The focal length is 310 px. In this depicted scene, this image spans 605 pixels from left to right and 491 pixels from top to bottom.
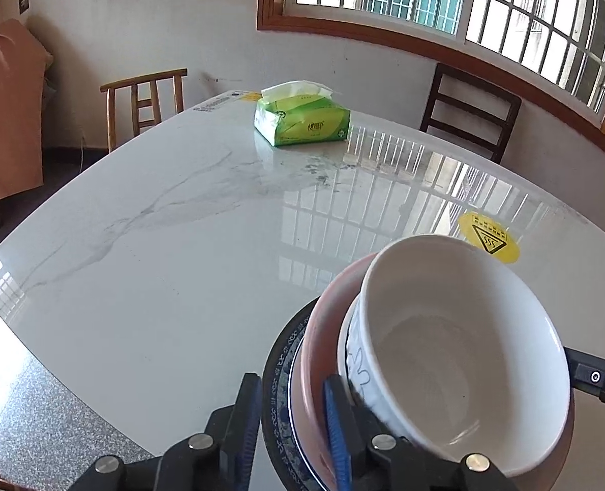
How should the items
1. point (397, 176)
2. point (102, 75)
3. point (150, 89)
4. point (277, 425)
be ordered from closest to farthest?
1. point (277, 425)
2. point (397, 176)
3. point (150, 89)
4. point (102, 75)

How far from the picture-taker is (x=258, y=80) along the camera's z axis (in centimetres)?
118.6

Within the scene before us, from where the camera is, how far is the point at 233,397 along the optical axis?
192 mm

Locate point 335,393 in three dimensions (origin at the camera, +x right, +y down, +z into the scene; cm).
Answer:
(1.1, 4.8, 9.3)

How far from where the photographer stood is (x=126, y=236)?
0.300m

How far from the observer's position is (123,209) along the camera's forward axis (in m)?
0.335

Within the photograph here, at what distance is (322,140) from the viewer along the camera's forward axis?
0.491 m

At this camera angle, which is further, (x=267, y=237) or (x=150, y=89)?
(x=150, y=89)

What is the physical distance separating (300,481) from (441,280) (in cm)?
13.1

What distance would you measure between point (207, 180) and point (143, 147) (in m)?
0.183

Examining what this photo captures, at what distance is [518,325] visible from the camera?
133mm

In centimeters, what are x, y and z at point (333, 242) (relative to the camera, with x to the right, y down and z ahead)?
(3.2, -0.3, 31.7)

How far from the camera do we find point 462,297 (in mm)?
147

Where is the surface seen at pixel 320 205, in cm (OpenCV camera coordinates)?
(2.0, -4.7, 36.3)

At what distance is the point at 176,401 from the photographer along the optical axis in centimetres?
18.4

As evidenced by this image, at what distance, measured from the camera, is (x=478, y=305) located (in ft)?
0.476

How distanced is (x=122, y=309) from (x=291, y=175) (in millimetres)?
266

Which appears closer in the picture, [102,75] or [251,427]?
[251,427]

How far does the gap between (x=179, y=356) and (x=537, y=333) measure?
0.236m

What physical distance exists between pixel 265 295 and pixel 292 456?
14.0cm

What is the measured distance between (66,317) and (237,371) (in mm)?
173

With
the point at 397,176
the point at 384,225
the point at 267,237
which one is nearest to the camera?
the point at 267,237

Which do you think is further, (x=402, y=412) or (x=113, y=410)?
(x=113, y=410)
